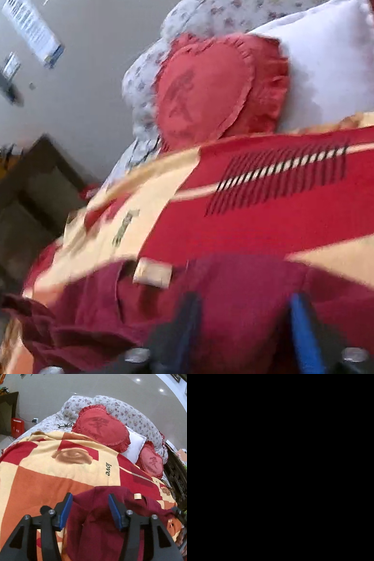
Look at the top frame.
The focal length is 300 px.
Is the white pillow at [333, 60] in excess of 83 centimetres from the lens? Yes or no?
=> No
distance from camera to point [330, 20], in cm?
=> 50.7 centimetres
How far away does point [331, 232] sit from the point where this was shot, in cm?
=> 20.1 centimetres
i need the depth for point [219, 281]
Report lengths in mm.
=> 206 millimetres
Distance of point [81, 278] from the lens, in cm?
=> 35.3 centimetres
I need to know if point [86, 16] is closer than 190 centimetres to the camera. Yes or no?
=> Yes
